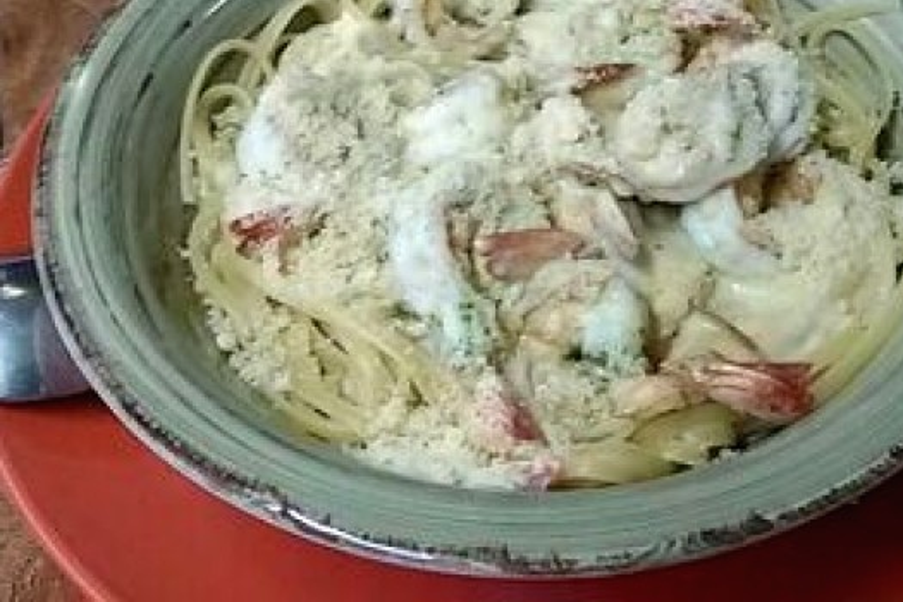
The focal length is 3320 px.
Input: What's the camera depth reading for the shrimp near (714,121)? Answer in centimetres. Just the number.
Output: 81.6
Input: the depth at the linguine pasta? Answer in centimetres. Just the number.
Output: 81.3
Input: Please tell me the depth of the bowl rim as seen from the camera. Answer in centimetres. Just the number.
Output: 72.7
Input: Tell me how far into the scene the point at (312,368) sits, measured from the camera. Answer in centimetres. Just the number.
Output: 80.6
